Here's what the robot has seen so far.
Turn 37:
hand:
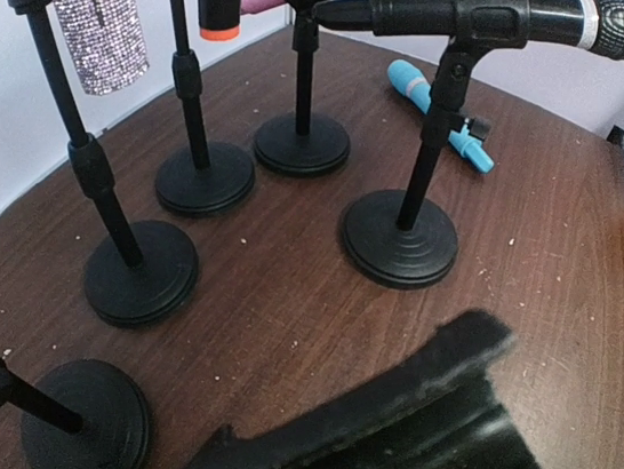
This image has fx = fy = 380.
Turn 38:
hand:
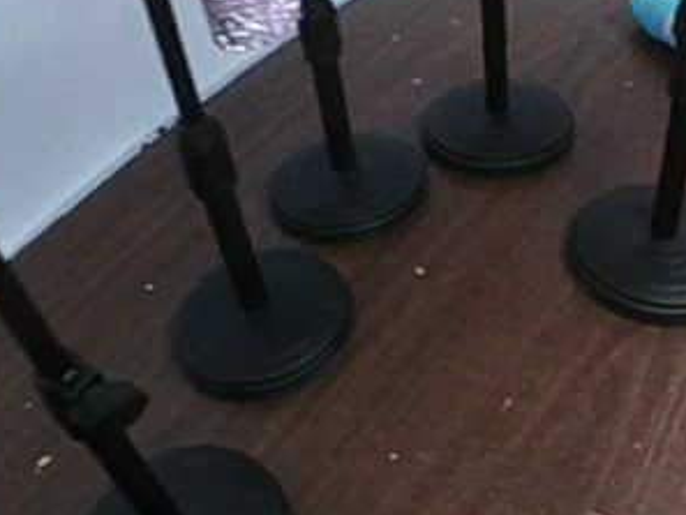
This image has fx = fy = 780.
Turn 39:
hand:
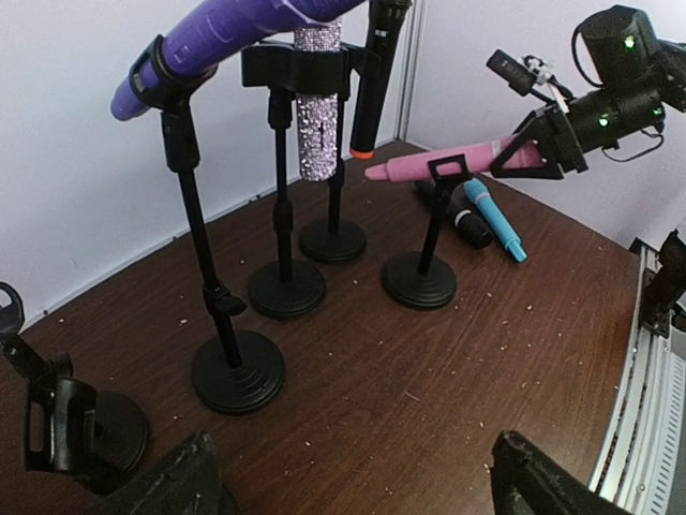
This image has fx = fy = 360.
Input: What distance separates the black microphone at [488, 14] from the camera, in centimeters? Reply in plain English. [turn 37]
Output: The black microphone at [488, 14] sits about 18.0 cm away.
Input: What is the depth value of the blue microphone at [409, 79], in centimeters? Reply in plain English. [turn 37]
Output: It's about 51.2 cm away.
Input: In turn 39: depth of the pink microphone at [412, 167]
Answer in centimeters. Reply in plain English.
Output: The depth is 40.6 cm.
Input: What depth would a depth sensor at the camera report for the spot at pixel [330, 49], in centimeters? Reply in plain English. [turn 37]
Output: I'd estimate 65.0 cm.
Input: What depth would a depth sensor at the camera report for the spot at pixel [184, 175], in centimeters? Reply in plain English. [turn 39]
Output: About 22.5 cm.
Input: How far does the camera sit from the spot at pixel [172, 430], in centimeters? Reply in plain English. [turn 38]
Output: Estimated at 41.8 cm.
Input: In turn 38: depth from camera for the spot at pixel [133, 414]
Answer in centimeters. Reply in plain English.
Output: The depth is 25.4 cm.
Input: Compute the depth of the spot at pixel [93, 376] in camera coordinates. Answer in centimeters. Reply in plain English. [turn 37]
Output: 24.4 cm.
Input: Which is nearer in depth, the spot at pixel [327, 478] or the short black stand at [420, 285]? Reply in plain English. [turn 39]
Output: The spot at pixel [327, 478].
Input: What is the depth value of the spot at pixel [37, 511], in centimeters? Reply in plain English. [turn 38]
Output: I'd say 39.5 cm.
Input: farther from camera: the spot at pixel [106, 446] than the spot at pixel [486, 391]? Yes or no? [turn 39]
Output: No.
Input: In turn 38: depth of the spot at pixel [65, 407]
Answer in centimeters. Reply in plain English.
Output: That's 25.4 cm.
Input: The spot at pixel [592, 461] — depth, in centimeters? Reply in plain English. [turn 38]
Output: Maybe 35.7 cm.
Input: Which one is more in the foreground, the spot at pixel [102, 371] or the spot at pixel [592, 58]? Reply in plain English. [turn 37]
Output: The spot at pixel [102, 371] is in front.
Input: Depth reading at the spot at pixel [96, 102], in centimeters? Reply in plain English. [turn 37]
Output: That's 47.0 cm.
